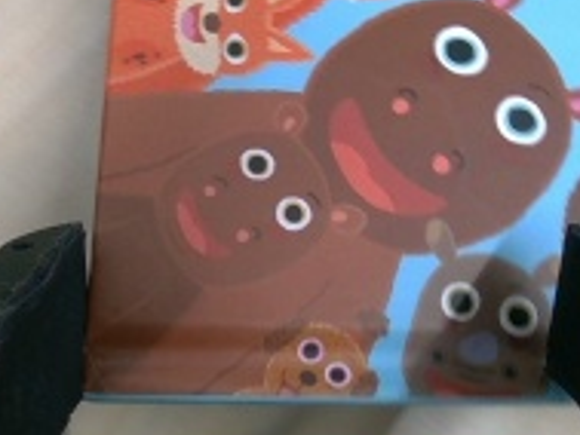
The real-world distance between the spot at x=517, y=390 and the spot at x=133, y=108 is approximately seven centimetres.
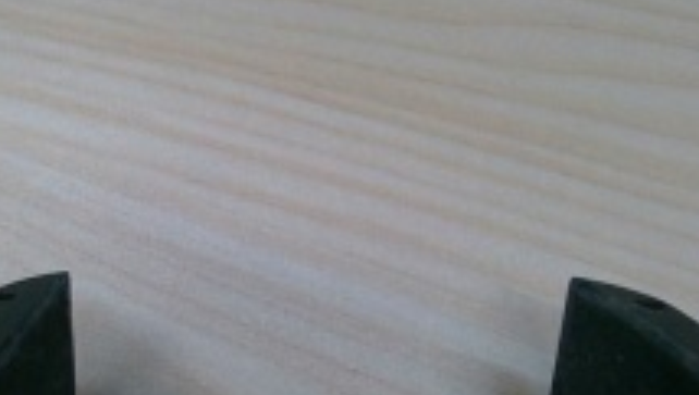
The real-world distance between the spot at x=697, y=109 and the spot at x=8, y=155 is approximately thirteen centimetres.
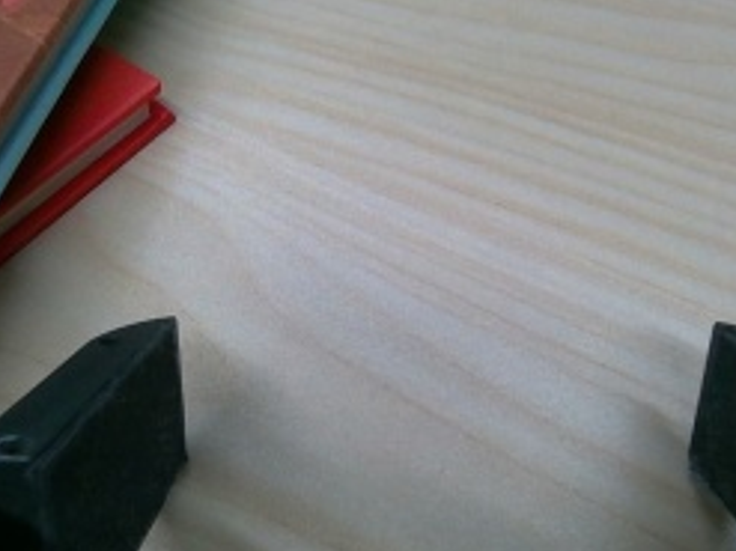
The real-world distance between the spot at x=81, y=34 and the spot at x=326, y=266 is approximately six centimetres.
